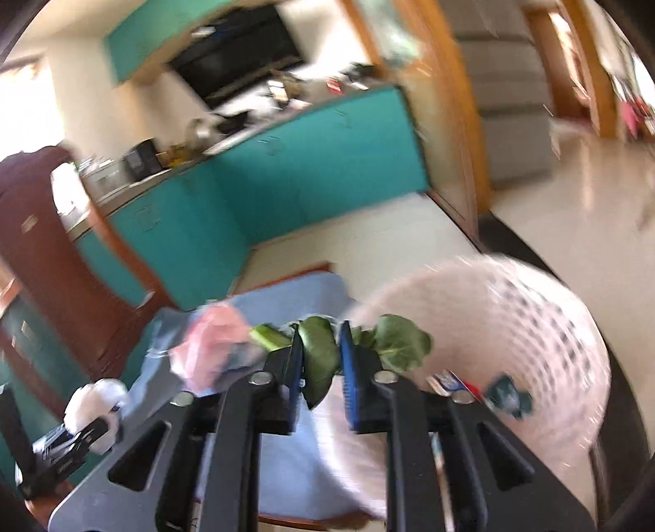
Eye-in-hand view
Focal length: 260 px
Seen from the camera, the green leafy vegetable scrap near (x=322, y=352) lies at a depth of 10.0 centimetres.
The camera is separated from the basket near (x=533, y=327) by 23.2 centimetres.
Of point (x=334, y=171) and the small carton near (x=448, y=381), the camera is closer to the small carton near (x=448, y=381).
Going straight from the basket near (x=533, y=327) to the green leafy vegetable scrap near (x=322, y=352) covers 29.4 centimetres.
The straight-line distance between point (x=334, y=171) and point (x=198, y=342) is 139.0 centimetres.
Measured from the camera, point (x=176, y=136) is 170.4 centimetres away.
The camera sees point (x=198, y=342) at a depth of 29.1 centimetres.
